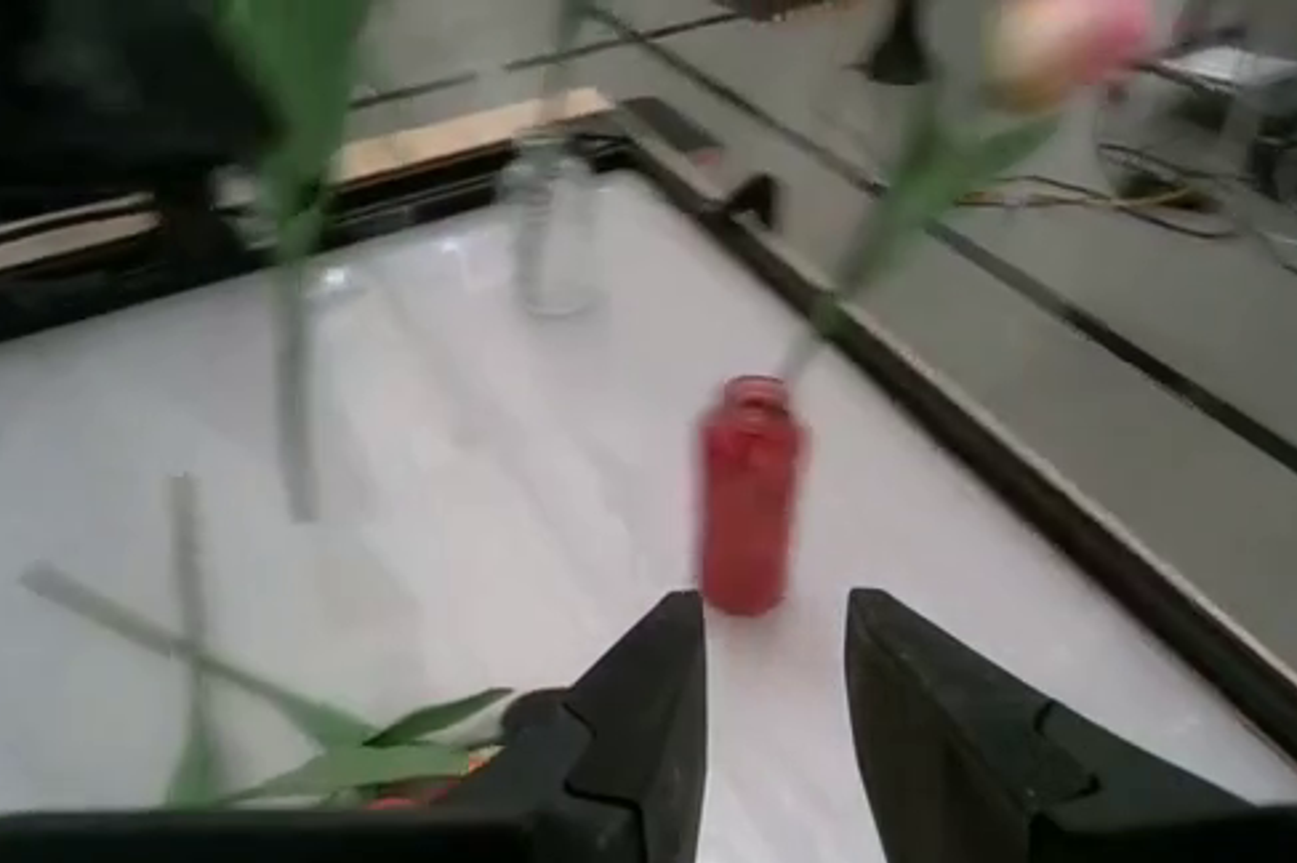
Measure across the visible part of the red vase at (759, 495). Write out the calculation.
Actual size ≈ 4.4 cm
Opposite edges: (702, 494), (796, 496)
Size in pixels = √((796 − 702)² + (496 − 494)²) = 94 px
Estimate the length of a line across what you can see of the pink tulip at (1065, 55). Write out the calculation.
Actual size ≈ 4.3 cm
Opposite edges: (989, 55), (1135, 55)
Size in pixels = 1135 − 989 = 146 px
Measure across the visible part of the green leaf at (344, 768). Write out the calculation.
Actual size ≈ 9.0 cm
Opposite edges: (267, 780), (463, 752)
Size in pixels = √((463 − 267)² + (780 − 752)²) = 198 px
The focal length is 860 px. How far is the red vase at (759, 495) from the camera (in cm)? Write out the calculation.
Distance = focal length × actual size ÷ size in pixels = 860 × 4.4 ÷ 94 = 40.3 cm
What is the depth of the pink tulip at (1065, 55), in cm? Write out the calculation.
Distance = focal length × actual size ÷ size in pixels = 860 × 4.3 ÷ 146 = 25.3 cm
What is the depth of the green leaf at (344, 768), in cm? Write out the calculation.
Distance = focal length × actual size ÷ size in pixels = 860 × 9.0 ÷ 198 = 39.1 cm
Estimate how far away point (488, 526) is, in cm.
51.5
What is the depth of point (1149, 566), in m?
0.469
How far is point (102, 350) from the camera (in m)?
0.633
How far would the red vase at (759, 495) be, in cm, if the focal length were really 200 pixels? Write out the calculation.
Distance = focal length × actual size ÷ size in pixels = 200 × 4.4 ÷ 94 = 9.4 cm
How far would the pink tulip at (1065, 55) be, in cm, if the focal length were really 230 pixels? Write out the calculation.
Distance = focal length × actual size ÷ size in pixels = 230 × 4.3 ÷ 146 = 6.8 cm
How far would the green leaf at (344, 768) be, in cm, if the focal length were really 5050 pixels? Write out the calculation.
Distance = focal length × actual size ÷ size in pixels = 5050 × 9.0 ÷ 198 = 229.5 cm
